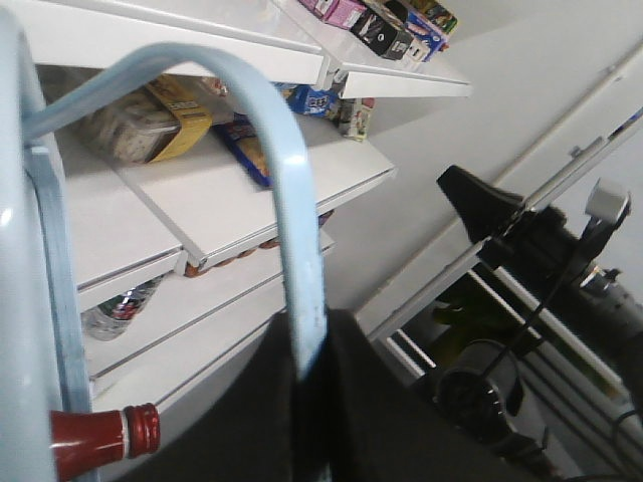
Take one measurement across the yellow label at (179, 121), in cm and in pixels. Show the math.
Physical size ≈ 10.7 cm
Edges: (177, 82), (181, 153)
Size in the image = √((181 − 177)² + (153 − 82)²) = 71 px
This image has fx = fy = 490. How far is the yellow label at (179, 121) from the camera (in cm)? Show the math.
Distance from the camera = focal length × physical size ÷ size in the image = 490 × 10.7 ÷ 71 = 73.8 cm
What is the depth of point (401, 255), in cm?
158.5
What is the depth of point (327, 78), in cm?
51.7
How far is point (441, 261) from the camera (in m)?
1.523
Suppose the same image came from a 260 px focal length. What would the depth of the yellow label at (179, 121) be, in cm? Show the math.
Distance from the camera = focal length × physical size ÷ size in the image = 260 × 10.7 ÷ 71 = 39.2 cm
